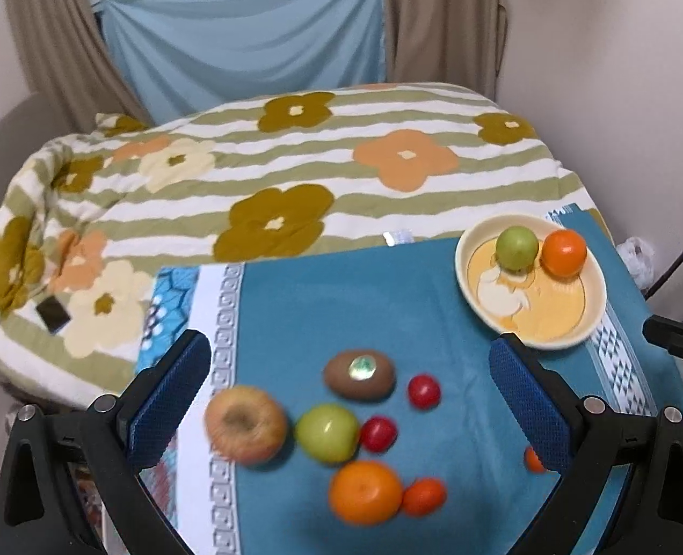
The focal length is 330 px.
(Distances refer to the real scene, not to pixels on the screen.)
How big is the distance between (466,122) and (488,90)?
20.00 inches

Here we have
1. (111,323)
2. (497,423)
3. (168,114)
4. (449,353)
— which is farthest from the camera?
(168,114)

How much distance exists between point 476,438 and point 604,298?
0.220 metres

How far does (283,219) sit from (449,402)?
0.555 m

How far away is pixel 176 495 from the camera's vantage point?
24.0cm

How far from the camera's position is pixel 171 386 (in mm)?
83

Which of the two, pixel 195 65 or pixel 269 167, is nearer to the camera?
pixel 269 167

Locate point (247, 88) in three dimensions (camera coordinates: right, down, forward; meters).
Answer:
(-0.449, -0.862, 1.313)

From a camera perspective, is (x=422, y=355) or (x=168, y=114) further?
(x=168, y=114)

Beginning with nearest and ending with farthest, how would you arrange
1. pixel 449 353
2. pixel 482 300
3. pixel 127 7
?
pixel 449 353 → pixel 482 300 → pixel 127 7

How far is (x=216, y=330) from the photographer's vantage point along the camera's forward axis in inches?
14.03

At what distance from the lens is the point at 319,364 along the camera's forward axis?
0.327 metres

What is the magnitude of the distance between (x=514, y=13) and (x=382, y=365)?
1436mm

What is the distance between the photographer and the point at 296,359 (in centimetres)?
33.2

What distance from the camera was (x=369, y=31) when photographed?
3.898 ft

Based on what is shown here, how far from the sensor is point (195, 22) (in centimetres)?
101.1

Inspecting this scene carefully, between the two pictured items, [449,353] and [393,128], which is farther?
[393,128]

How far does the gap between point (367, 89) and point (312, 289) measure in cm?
99.2

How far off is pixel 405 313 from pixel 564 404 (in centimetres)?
29.0

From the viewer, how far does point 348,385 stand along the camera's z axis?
282mm

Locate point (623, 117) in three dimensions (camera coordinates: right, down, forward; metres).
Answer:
(0.815, -0.430, 0.603)

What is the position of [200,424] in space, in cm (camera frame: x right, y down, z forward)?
(-14.1, 15.1, 28.8)

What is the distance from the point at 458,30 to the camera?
109.7 cm
